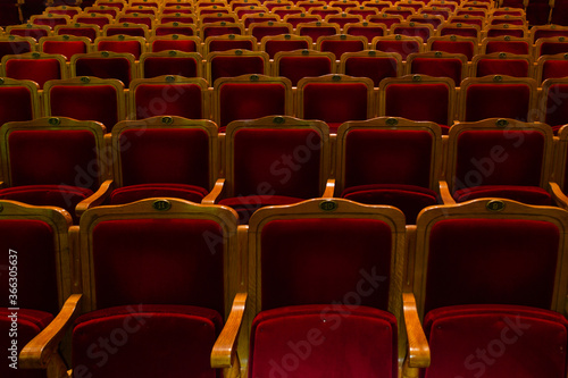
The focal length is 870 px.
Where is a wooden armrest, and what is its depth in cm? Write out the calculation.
Location: (230, 335)
Edge pixels: (219, 367), (243, 293)
Size in the image = √((243 − 219)² + (367 − 293)²) = 78 px
True size ≈ 23.0 cm
Distance = focal length × true size / size in the image = 870 × 23.0 / 78 = 256.5 cm
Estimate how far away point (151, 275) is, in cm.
285.9
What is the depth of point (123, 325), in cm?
274.0
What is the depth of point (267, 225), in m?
2.820
